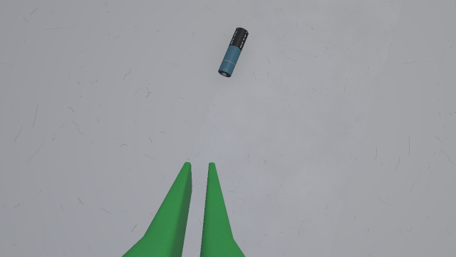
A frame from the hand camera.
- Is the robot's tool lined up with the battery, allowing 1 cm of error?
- no
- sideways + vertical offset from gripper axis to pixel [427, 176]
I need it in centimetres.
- That's 28.4 cm right and 14.2 cm down.
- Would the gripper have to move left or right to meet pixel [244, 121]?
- right
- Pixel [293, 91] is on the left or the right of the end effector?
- Pixel [293, 91]? right.
